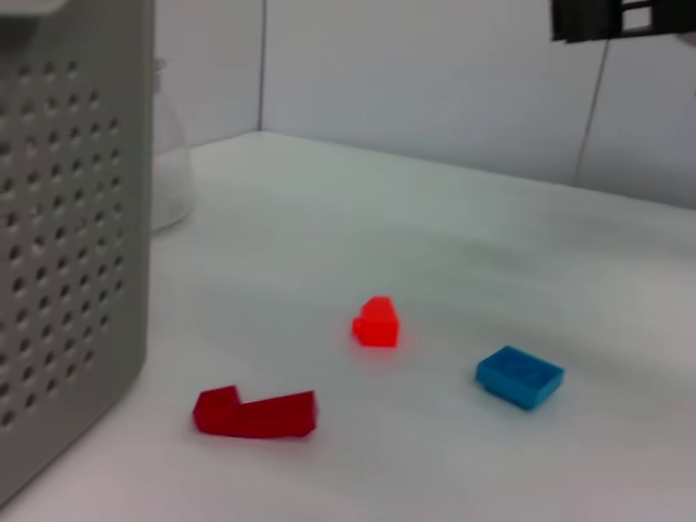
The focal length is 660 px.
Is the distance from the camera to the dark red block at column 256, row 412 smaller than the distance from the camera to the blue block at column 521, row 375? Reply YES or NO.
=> YES.
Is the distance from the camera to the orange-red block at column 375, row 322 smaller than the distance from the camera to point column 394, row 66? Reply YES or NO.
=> YES.
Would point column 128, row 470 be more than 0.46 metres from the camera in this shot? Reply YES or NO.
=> NO.
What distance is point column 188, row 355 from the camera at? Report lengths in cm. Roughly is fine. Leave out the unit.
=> 32
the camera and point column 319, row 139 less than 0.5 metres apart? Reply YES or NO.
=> NO.
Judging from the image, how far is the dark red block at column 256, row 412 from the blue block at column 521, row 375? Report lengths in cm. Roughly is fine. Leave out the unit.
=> 13
